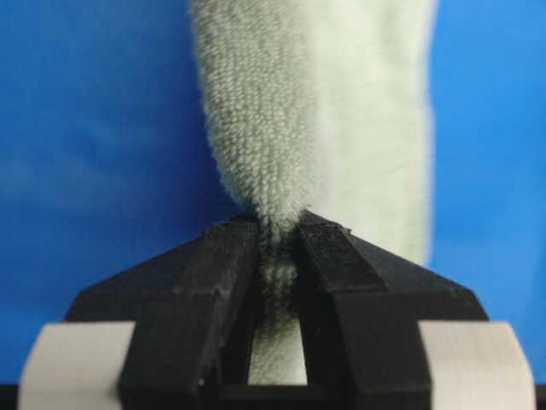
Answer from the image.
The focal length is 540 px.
The z-distance from the camera to pixel (331, 253) is one hundred sixteen millimetres.
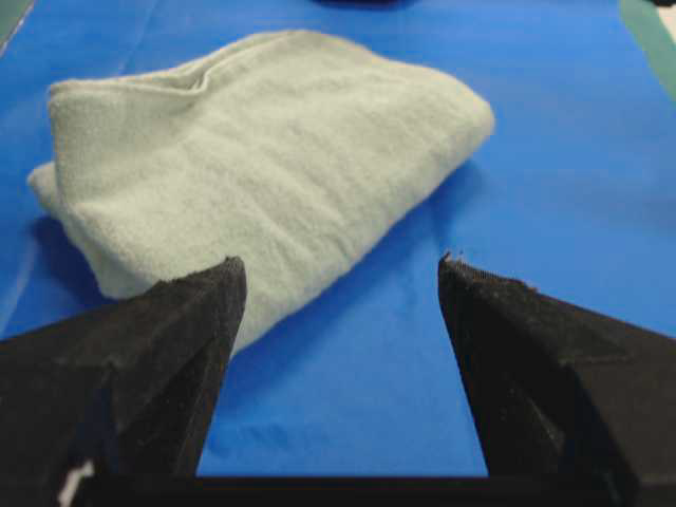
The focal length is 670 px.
The z-distance from the camera to the towel at (254, 157) is four hundred thirty-six millimetres.
